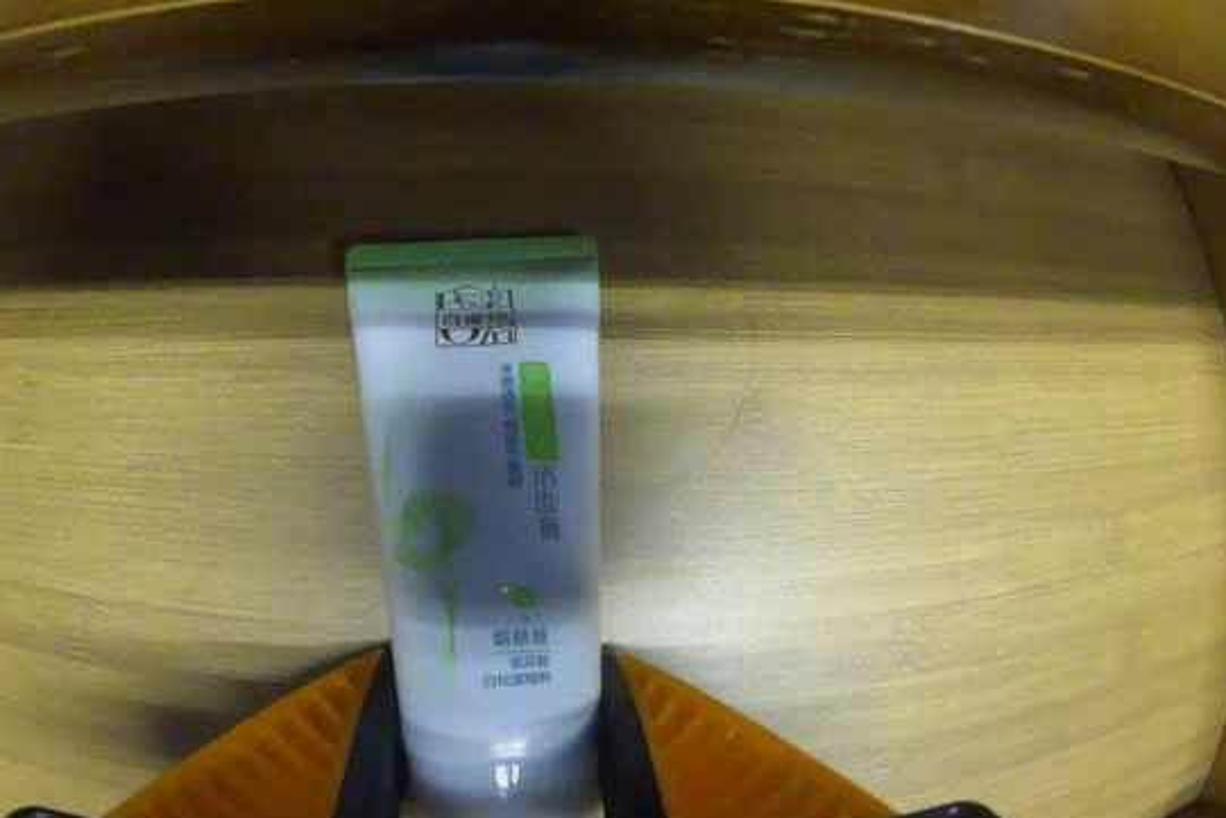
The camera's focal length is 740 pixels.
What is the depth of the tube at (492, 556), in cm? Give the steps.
Actual size ≈ 3.8 cm
Opposite edges: (383, 561), (598, 553)
Size in pixels = sqrt((598 - 383)^2 + (561 - 553)^2) = 215 px
Distance = focal length * actual size / size in pixels = 740 * 3.8 / 215 = 13.1 cm
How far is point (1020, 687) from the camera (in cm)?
14.2
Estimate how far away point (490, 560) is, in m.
0.124
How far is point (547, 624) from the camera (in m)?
0.124
